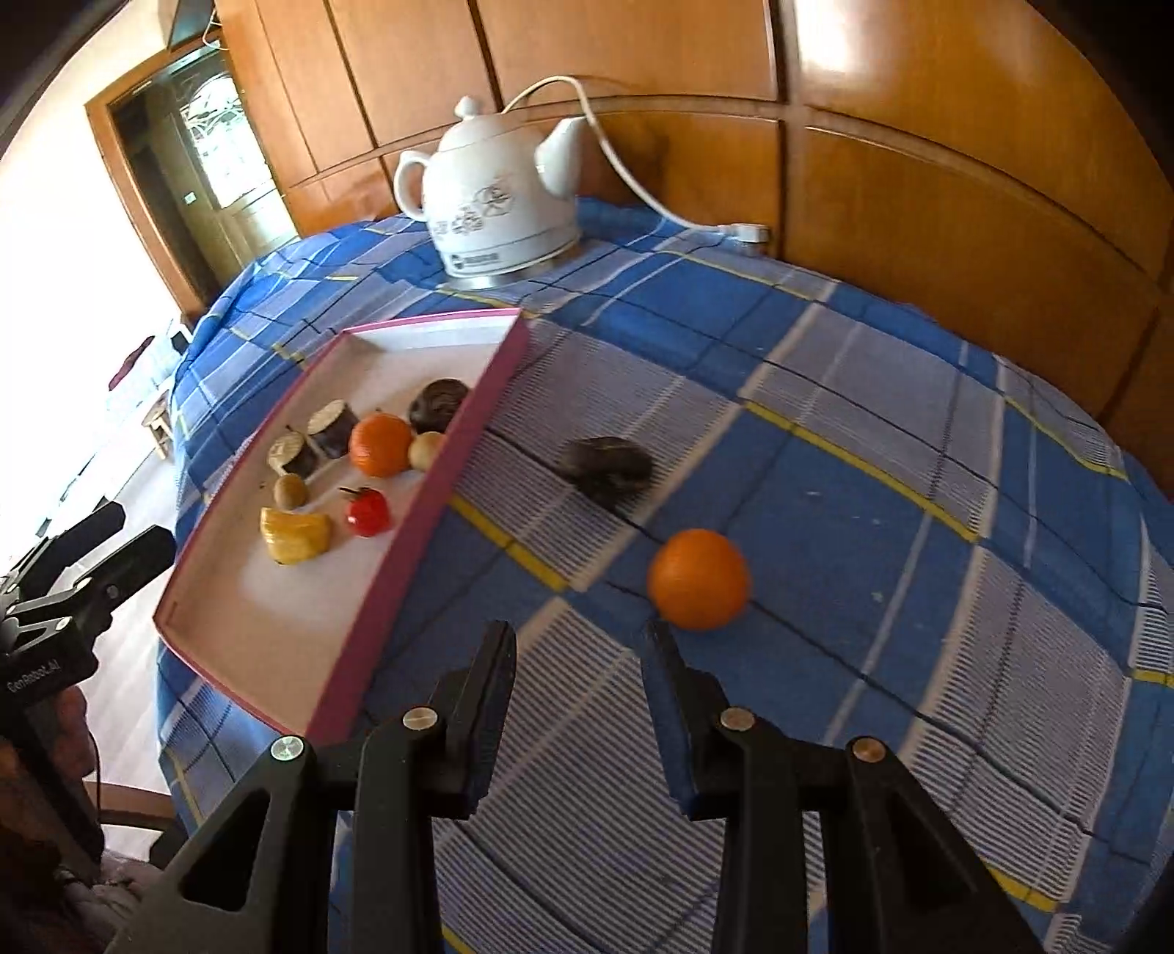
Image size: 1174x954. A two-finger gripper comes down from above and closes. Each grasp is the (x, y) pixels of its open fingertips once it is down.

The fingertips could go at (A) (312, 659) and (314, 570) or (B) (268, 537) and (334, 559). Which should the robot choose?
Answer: B

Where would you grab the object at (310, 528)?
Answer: [[293, 581], [312, 511]]

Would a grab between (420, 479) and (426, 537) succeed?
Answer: No

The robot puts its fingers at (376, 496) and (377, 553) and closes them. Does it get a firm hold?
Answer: Yes

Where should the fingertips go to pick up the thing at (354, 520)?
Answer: [[351, 572], [412, 479]]

